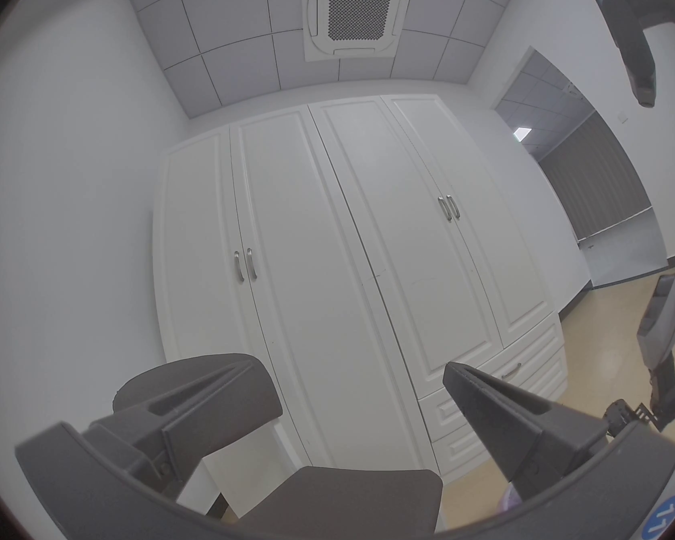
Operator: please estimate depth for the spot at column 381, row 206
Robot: Looks like 74.1 centimetres.
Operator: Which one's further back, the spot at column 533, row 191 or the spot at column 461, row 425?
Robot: The farther one is the spot at column 533, row 191.
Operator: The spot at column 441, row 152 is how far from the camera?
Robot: Approximately 82.4 centimetres.
